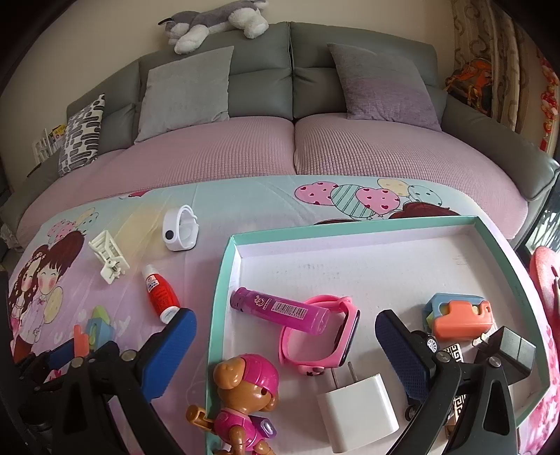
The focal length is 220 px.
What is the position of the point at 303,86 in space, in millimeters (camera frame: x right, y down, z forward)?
(78, -651, 693)

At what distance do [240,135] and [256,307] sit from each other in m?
0.503

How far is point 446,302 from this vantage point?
5.22 inches

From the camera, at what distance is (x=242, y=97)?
689 mm

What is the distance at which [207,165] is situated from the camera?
0.400 metres

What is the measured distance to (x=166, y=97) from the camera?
0.580 metres

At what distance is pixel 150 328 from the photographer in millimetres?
161

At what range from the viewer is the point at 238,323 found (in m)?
0.163

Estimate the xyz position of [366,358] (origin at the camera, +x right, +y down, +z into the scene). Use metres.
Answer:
(0.060, 0.082, 0.134)

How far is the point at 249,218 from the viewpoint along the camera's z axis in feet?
0.832

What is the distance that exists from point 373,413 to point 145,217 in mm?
351

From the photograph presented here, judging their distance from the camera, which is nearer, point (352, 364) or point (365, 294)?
point (352, 364)

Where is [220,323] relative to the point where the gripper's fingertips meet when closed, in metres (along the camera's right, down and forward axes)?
(-0.047, 0.018, 0.016)

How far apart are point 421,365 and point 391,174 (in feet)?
1.267

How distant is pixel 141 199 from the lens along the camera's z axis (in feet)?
1.037

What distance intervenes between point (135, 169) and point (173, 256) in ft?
1.333

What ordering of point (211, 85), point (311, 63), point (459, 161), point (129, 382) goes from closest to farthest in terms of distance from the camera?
point (129, 382) → point (459, 161) → point (211, 85) → point (311, 63)

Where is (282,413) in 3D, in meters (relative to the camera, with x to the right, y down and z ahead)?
(-0.001, 0.112, 0.113)

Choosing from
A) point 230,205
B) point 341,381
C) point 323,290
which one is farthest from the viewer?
point 230,205

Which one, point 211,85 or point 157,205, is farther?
point 211,85

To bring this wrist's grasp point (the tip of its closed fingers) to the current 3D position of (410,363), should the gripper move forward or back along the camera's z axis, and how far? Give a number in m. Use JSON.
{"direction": "back", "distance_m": 0.062}

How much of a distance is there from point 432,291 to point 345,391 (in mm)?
127

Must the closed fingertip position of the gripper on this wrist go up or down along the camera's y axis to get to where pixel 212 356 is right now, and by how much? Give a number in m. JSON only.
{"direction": "down", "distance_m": 0.035}

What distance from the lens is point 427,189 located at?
0.932 feet

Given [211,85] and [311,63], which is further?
[311,63]

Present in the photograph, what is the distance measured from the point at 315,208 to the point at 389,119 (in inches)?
24.35

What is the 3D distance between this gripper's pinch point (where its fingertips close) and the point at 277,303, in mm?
20
